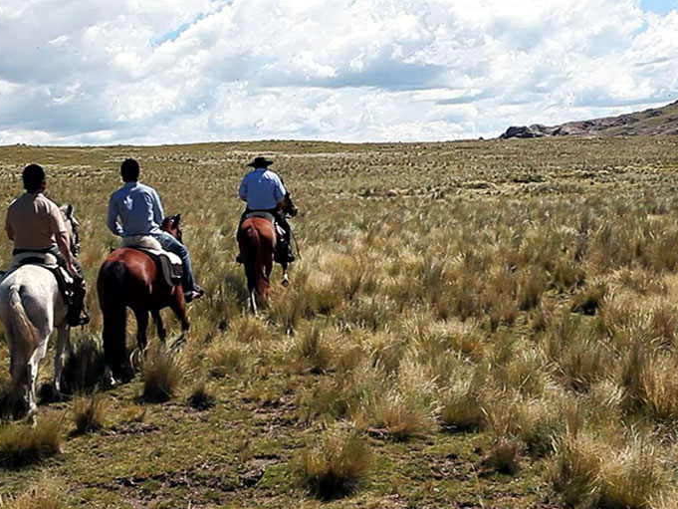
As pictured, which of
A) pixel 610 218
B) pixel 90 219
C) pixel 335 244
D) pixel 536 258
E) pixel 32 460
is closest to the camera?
pixel 32 460

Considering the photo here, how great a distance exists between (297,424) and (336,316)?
4.15 m

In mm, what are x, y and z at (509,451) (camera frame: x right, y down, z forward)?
(1253, 1457, 5885)

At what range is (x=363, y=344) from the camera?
30.0 ft

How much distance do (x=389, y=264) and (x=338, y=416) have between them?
26.0ft

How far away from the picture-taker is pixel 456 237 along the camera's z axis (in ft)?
60.3

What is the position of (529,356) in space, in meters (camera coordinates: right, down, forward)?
(2.01, 1.08, 8.46)

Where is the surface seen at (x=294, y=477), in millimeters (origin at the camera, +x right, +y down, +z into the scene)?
(-328, 1622, 5702)

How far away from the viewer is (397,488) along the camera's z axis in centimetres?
559

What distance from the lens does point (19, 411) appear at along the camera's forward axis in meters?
6.98

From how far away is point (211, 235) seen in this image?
2023 cm

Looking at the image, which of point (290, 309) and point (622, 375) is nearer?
point (622, 375)

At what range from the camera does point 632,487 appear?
5148 millimetres

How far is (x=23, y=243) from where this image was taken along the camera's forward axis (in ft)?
24.8

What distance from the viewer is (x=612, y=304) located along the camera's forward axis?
1090 cm

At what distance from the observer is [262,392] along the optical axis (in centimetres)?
774

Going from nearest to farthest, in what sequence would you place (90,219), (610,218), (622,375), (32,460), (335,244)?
1. (32,460)
2. (622,375)
3. (335,244)
4. (610,218)
5. (90,219)

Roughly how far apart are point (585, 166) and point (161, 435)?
52.0 meters

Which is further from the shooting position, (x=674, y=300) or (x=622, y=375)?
(x=674, y=300)

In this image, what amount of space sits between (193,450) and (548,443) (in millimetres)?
2795

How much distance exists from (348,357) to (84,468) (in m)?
3.28

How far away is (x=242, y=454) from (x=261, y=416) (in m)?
0.97

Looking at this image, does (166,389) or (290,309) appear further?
(290,309)
